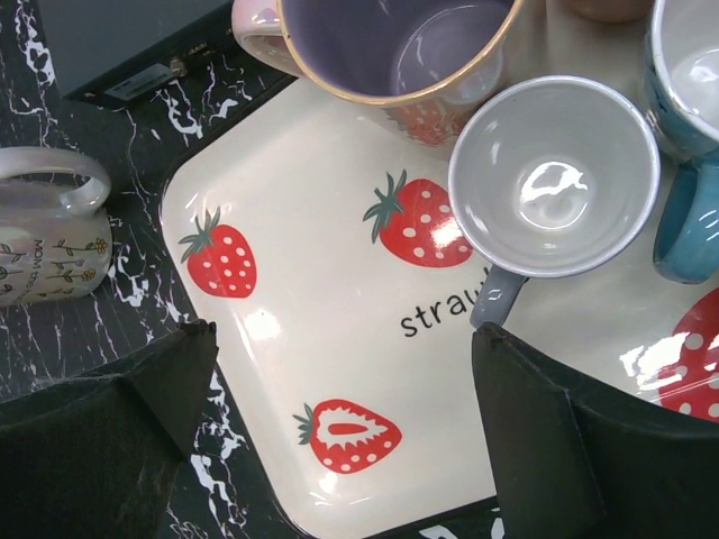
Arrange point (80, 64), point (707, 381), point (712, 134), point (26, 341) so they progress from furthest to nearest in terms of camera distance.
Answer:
point (26, 341), point (80, 64), point (707, 381), point (712, 134)

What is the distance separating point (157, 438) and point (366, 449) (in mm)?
202

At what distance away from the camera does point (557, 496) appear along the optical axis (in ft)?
0.27

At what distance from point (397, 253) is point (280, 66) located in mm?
116

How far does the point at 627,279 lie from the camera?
0.770 feet

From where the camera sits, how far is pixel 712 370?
222 mm

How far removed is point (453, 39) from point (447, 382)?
183 mm

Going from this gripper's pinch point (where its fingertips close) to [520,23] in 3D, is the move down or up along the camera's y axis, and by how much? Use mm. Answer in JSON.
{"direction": "up", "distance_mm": 93}

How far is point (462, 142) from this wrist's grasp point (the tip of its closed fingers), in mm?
80

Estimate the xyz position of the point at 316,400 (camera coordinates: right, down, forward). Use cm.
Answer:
(-2.7, 8.1, 30.2)

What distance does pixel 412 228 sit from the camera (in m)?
0.28

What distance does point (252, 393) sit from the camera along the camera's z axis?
31.6 cm

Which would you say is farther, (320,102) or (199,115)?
(199,115)

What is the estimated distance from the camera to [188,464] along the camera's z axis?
1.147 feet

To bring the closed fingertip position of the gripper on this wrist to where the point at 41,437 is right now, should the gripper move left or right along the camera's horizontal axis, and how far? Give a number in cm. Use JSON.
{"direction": "left", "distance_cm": 4.0}

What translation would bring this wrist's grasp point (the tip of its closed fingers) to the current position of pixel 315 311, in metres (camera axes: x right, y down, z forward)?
(-0.021, 0.007, 0.151)

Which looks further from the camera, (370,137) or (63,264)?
(63,264)

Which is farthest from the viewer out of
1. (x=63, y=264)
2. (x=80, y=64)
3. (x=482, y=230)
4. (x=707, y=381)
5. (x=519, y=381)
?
(x=63, y=264)

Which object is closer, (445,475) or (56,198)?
(445,475)

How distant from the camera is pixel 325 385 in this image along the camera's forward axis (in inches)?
11.79

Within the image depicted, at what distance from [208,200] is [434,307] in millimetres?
165

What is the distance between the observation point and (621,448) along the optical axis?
0.202 feet

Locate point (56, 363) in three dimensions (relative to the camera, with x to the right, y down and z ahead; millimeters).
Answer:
(-246, 76, 395)

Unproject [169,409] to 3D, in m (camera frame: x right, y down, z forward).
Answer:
(-0.044, 0.032, 0.113)

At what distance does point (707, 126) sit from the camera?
13.5 cm

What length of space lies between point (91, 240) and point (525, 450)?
1.116 ft

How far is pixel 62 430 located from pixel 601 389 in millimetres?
92
